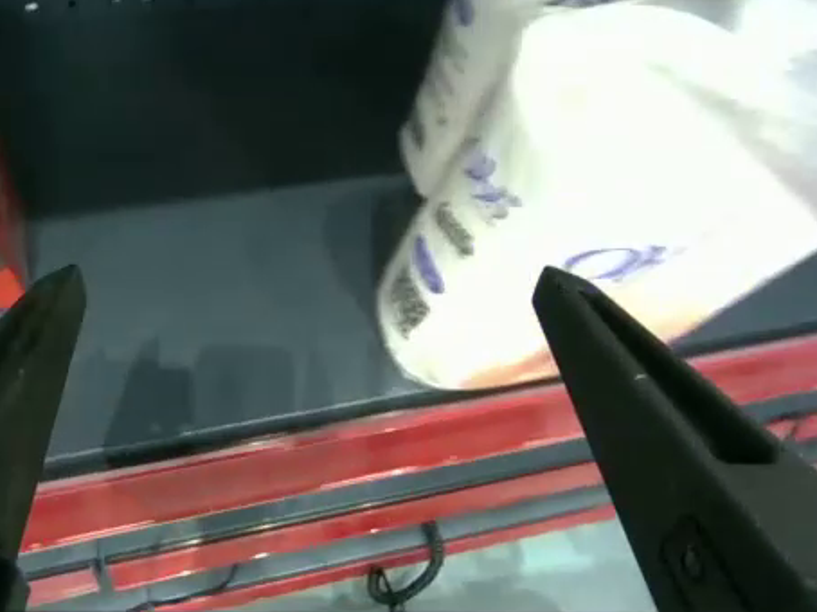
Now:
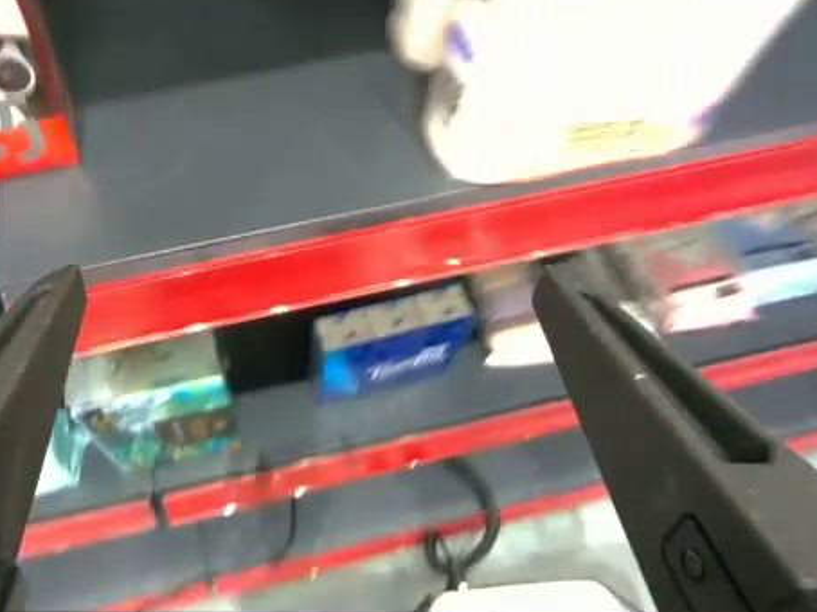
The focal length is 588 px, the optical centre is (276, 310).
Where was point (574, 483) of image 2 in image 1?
[520, 520]
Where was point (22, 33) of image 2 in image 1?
out of view
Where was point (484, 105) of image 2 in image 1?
[520, 334]
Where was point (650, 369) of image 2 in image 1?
on the gripper
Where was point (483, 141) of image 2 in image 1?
[508, 356]
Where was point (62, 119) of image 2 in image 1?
[9, 275]
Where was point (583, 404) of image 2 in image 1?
on the gripper
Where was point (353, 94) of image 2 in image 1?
[355, 235]
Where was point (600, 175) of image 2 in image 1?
hidden
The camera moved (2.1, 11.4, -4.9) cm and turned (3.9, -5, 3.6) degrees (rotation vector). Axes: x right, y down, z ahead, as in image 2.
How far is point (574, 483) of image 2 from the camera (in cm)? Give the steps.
In image 1: (520, 520)
Lens distortion: small
With the camera's turn undone = (520, 520) rotated by (-3.9, 5, -3.6) degrees = (605, 558)
Parallax in y = 558 - 483 = 75 px
Pixels from centre = 558 - 310 = 248 px
Depth = (focal length · move down - pixels from centre · move ahead) / parallax = (588 · 11.4 - 248 · (-4.9)) / 75 = (6703.2 - (-1215.2)) / 75 = 7918.4 / 75 = 105.6 cm
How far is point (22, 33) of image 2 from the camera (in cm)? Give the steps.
In image 1: out of view, so can't triangulate
Estimated depth ≈ 27.8 cm
